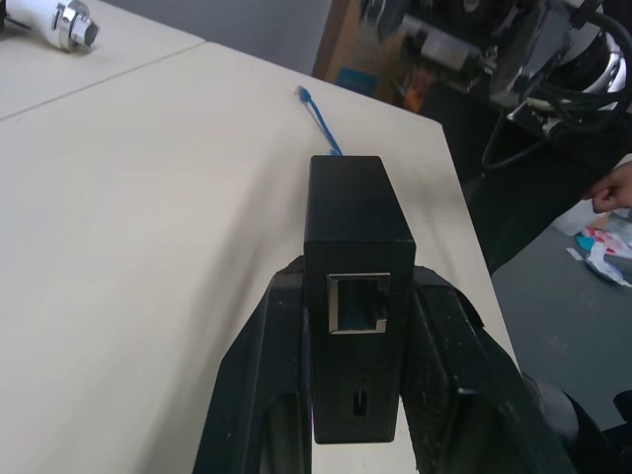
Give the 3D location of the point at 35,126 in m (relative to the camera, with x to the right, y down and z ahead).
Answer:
(-0.208, -0.083, 0.284)

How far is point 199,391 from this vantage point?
0.556 feet

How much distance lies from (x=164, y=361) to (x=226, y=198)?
14.0 centimetres

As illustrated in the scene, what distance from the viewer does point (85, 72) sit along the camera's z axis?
37.5 centimetres

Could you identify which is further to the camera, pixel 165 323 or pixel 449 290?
pixel 165 323

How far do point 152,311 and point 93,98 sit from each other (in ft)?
0.828

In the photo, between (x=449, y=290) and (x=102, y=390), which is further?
(x=102, y=390)

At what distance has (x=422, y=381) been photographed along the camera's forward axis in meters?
0.071

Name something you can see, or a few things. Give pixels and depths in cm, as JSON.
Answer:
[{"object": "box", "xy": [355, 257], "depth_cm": 7.1}]

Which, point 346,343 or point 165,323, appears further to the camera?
point 165,323

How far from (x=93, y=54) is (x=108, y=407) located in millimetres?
398

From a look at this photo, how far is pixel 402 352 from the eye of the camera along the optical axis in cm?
7.8

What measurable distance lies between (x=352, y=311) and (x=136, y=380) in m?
0.131

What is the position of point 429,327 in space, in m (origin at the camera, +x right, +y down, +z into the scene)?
(0.020, 0.016, 0.069)

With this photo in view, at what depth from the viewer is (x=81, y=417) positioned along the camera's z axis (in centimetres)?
14.7

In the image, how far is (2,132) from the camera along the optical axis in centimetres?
26.6

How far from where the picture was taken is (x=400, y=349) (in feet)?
0.256

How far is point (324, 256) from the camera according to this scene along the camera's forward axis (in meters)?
0.071
